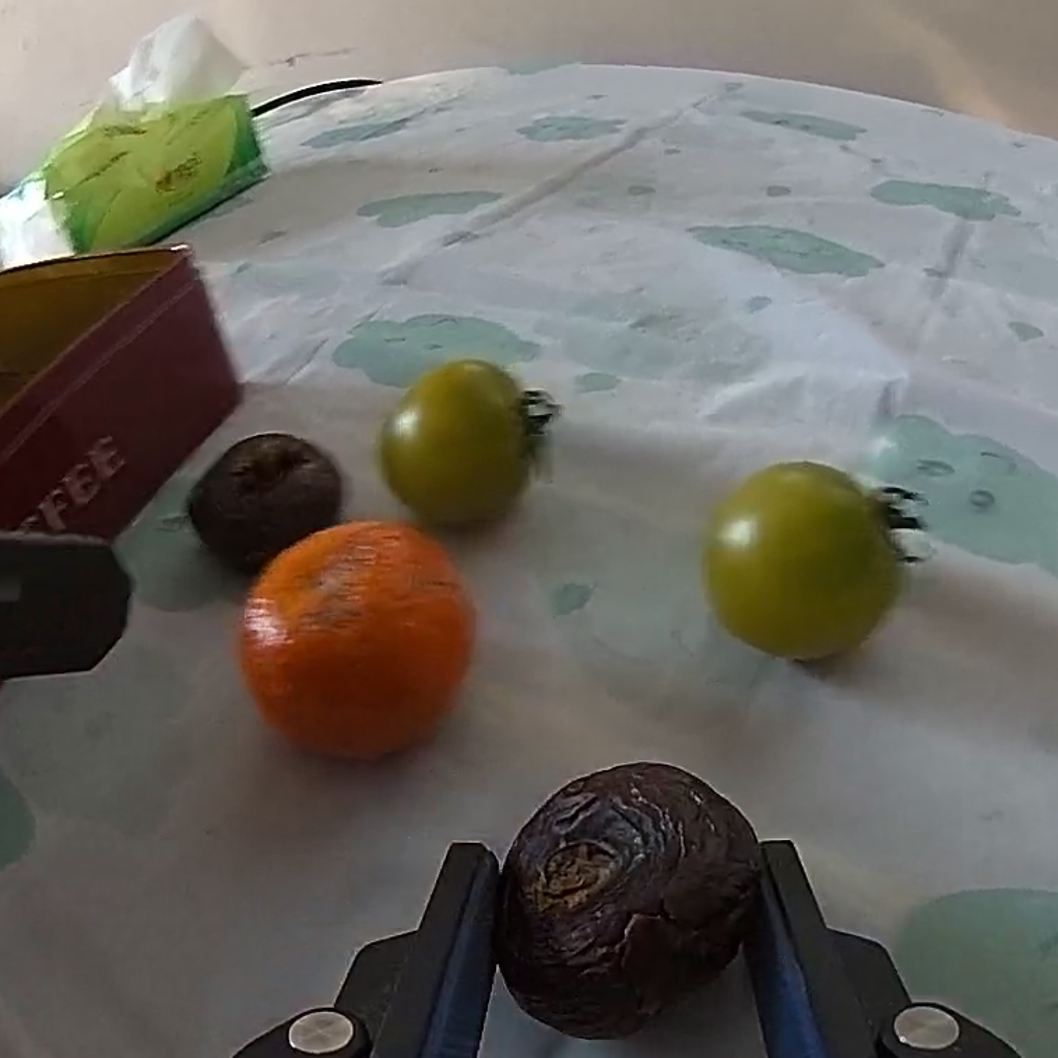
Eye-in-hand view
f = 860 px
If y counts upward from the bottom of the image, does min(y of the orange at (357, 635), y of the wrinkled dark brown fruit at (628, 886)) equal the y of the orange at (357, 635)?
No.
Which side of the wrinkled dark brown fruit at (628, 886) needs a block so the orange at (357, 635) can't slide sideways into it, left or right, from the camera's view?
Left.
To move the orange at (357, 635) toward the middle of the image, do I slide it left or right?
Right.
